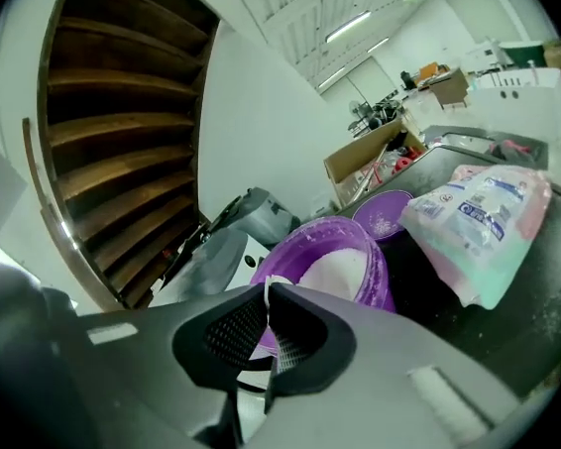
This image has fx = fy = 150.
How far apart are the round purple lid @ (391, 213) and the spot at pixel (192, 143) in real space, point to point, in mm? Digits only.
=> 1635
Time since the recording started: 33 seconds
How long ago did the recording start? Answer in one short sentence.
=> The recording started 33 seconds ago.
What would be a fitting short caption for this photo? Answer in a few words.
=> Gripper near a tub of white powder
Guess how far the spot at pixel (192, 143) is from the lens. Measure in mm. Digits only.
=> 1212
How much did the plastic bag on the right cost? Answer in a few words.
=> Can't tell from the photo
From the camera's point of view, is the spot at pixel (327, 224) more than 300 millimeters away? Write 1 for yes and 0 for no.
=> 0
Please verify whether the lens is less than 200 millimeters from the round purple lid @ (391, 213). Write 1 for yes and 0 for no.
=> 0
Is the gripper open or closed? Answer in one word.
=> Closed
